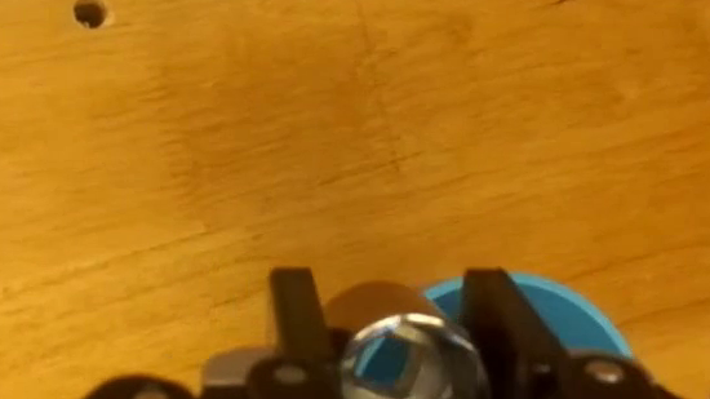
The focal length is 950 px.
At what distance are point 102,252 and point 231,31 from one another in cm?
7.5

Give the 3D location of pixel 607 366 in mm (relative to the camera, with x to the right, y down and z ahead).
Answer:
(34, 23, 134)

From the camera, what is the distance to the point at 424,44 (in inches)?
11.68

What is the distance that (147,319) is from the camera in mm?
264

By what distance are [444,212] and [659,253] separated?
2.94 inches

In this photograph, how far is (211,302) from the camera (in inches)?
10.63

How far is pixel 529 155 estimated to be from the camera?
306 millimetres

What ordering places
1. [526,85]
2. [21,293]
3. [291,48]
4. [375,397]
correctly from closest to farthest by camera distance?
[375,397] → [21,293] → [291,48] → [526,85]

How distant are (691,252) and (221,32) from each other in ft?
0.550

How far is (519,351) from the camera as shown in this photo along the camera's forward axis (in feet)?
0.478

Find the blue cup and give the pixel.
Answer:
(581, 323)

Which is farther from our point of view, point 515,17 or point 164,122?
point 515,17

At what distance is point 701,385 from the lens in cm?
32.1

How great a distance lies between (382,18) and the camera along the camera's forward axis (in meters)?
0.293

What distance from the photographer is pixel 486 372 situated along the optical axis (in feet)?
0.536

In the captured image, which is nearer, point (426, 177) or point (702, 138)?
point (426, 177)

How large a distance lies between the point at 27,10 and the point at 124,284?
0.268ft

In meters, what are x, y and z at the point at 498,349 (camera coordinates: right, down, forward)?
(0.023, 0.024, 0.157)
